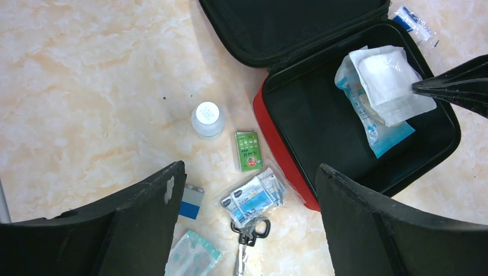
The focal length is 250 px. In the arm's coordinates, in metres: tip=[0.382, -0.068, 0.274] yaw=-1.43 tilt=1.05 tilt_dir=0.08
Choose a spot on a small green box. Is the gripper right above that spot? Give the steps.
Small green box: at (246, 138)
Where the gripper would land: (230, 178)
Offset right in the image ≈ 0.023 m
Offset up in the image ≈ 0.061 m
Image right, in the arm's axes = (cos(yaw), sin(yaw)) = (cos(-1.43), sin(-1.43)) = (0.140, -0.990)
Image up, in the arm's axes = (-sin(yaw), cos(yaw)) = (0.990, 0.140)
Move = offset right × image right + offset up × image up = 0.023 × (0.140, -0.990) + 0.061 × (0.990, 0.140) = (0.064, -0.014) m
Target = tip + move = (0.382, -0.068) + (0.064, -0.014) = (0.446, -0.082) m
Distance to move = √(0.064² + (-0.014)²) = 0.066 m
Lined up (within 0.02 m)? 0.066 ≥ 0.02, so no
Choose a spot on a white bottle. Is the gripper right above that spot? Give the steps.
White bottle: at (207, 116)
Where the gripper would land: (230, 178)
Offset right in the image ≈ -0.034 m
Offset up in the image ≈ 0.073 m
Image right, in the arm's axes = (cos(yaw), sin(yaw)) = (cos(-1.43), sin(-1.43)) = (0.140, -0.990)
Image up, in the arm's axes = (-sin(yaw), cos(yaw)) = (0.990, 0.140)
Move = offset right × image right + offset up × image up = -0.034 × (0.140, -0.990) + 0.073 × (0.990, 0.140) = (0.068, 0.044) m
Target = tip + move = (0.382, -0.068) + (0.068, 0.044) = (0.450, -0.024) m
Distance to move = √(0.068² + 0.044²) = 0.081 m
Lined up (within 0.02 m)? 0.081 ≥ 0.02, so no
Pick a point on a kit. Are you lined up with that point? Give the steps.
Kit: at (293, 37)
Where the gripper would land: (230, 178)
Offset right in the image ≈ 0.081 m
Offset up in the image ≈ 0.191 m
Image right, in the arm's axes = (cos(yaw), sin(yaw)) = (cos(-1.43), sin(-1.43)) = (0.140, -0.990)
Image up, in the arm's axes = (-sin(yaw), cos(yaw)) = (0.990, 0.140)
Move = offset right × image right + offset up × image up = 0.081 × (0.140, -0.990) + 0.191 × (0.990, 0.140) = (0.200, -0.053) m
Target = tip + move = (0.382, -0.068) + (0.200, -0.053) = (0.582, -0.121) m
Distance to move = √(0.200² + (-0.053)²) = 0.207 m
Lined up (within 0.02 m)? 0.207 ≥ 0.02, so no
